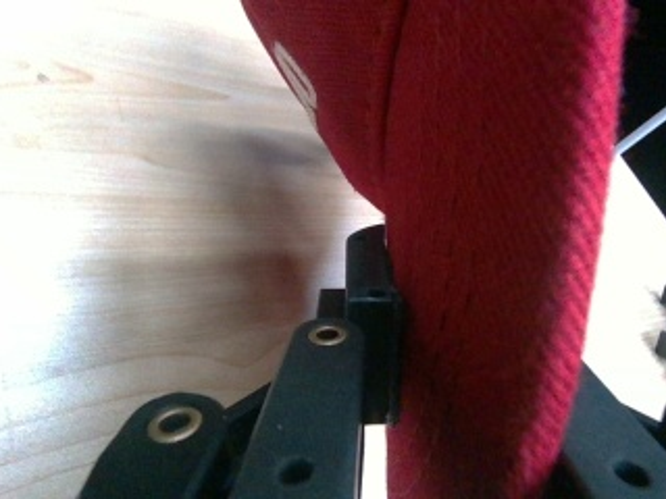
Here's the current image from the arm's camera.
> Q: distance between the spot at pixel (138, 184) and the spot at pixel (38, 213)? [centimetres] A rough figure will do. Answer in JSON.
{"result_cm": 4}
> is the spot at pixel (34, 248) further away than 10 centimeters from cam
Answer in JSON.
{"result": true}
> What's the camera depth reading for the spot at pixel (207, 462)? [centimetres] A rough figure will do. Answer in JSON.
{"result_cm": 5}
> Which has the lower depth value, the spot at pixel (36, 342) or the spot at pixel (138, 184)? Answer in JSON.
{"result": "spot at pixel (36, 342)"}
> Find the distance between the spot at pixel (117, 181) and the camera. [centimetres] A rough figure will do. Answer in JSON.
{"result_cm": 21}
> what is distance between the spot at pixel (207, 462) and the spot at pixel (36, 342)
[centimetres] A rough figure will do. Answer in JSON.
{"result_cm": 14}
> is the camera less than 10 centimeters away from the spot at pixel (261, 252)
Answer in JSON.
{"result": false}
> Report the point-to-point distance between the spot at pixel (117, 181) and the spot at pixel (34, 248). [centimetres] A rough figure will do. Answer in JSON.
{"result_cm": 5}
